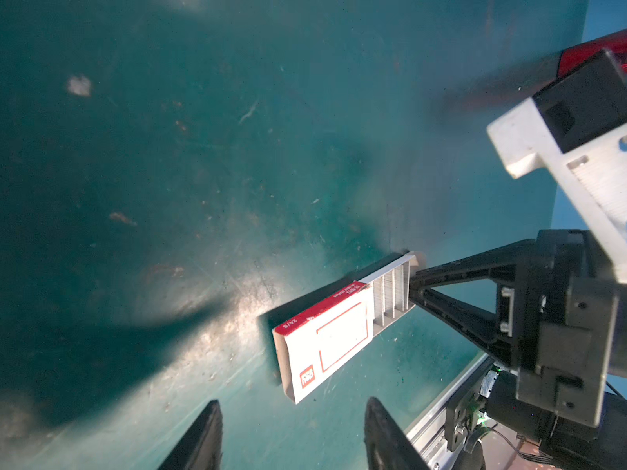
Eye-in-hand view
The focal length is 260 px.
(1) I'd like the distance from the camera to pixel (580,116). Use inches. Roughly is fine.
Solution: 5in or so.
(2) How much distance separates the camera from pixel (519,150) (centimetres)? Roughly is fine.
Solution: About 14cm.
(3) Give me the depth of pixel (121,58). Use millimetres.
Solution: 85mm.
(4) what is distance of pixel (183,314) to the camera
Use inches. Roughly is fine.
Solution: I'd say 4in.
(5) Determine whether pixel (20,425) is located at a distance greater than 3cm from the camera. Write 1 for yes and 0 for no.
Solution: 1
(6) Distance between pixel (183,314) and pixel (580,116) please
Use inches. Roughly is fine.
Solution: That's roughly 7in.
